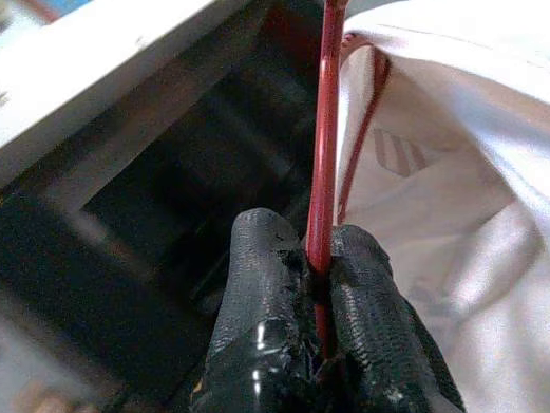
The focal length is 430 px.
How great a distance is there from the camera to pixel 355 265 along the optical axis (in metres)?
0.076

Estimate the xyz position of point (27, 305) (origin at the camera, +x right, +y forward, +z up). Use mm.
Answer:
(-489, 847, -197)

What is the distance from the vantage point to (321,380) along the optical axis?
0.205 feet

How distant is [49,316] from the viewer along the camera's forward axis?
852mm

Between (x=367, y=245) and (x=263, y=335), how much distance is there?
0.111 ft

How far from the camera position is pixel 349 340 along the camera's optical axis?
0.062 metres

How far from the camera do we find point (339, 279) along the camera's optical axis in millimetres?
73

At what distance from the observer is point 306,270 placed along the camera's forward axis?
0.242 ft

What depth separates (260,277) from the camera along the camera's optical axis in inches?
2.71

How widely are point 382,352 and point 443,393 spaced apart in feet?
0.034

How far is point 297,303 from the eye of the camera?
0.065 meters

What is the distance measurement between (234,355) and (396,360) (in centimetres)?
2.2

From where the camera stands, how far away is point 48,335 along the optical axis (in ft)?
2.858

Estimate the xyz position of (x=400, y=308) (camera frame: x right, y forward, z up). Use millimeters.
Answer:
(20, 69, -17)

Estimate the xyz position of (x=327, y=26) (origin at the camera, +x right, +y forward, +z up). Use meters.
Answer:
(0.010, 0.078, 0.033)
